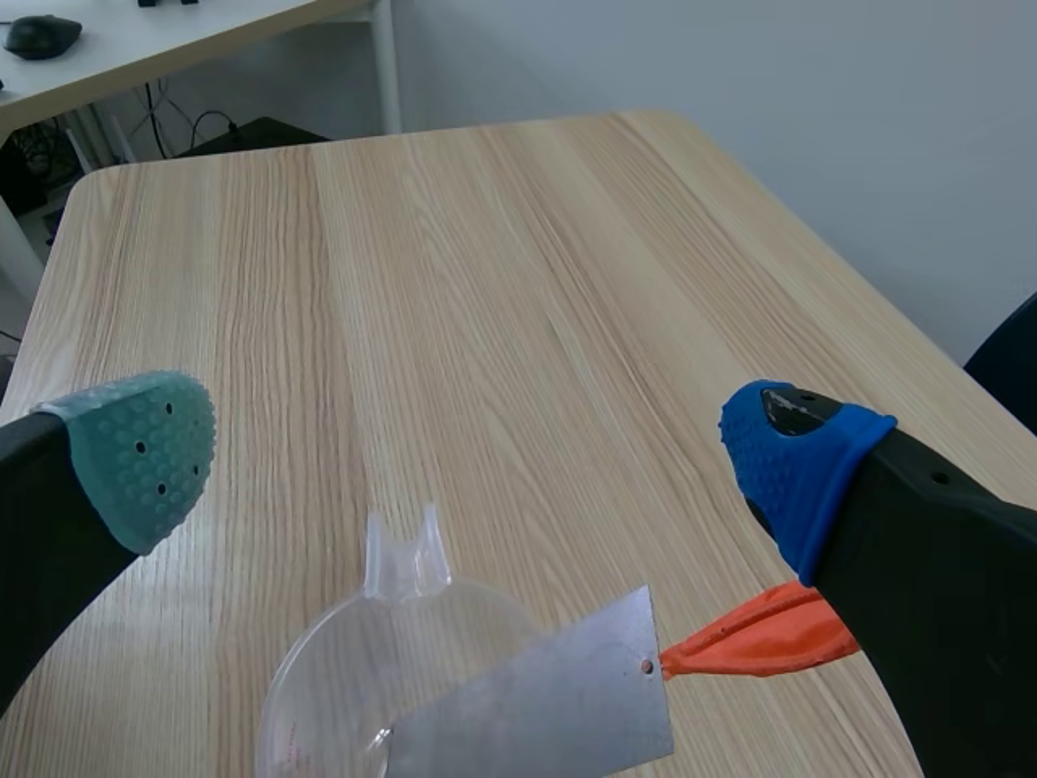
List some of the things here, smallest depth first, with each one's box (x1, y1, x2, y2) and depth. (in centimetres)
- black computer mouse: [3, 15, 83, 60], 69.9 cm
- white desk: [0, 0, 400, 300], 73.9 cm

